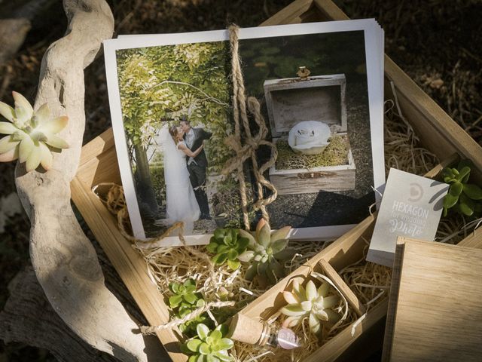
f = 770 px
Query: What distance separates the small succulent rosette at (x=310, y=306) from the camera?
Result: 24 inches
Query: What distance separates the business card from the camera?
Result: 25 inches
Query: What distance separates pixel (x=100, y=223) from the camera?
Result: 26 inches
